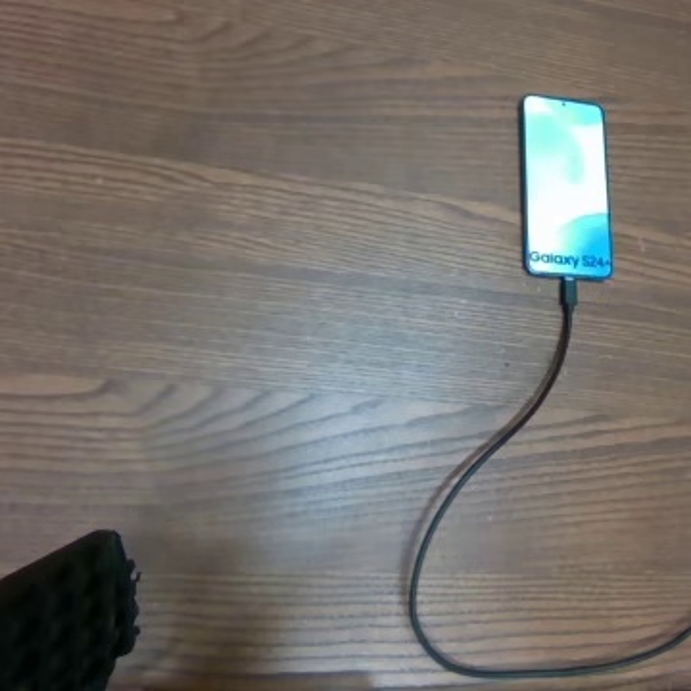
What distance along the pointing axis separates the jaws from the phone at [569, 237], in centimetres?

42.3

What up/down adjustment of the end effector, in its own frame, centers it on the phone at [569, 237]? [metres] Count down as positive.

0.071

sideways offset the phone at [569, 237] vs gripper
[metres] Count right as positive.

0.111

